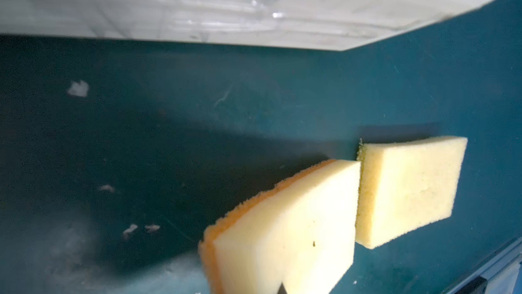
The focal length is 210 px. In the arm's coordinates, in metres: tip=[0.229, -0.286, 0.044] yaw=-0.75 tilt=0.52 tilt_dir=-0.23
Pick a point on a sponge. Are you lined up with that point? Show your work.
Sponge: pixel (409, 177)
Spot straight below the gripper: (228, 243)
Offset right in the image ≈ 0.133 m
Offset up in the image ≈ 0.026 m
Image right, in the arm's axes = (cos(yaw), sin(yaw)) = (cos(-0.75), sin(-0.75)) = (0.732, -0.682)
Image up, in the arm's axes = (-sin(yaw), cos(yaw)) = (0.682, 0.732)
Move = offset right · image right + offset up · image up = 0.133 · (0.732, -0.682) + 0.026 · (0.682, 0.732) = (0.115, -0.072) m
Goal = tip + move = (0.229, -0.286) + (0.115, -0.072) = (0.344, -0.358) m
Distance to move = √(0.115² + (-0.072)²) = 0.136 m
Lined up (within 0.02 m)? 0.136 ≥ 0.02, so no
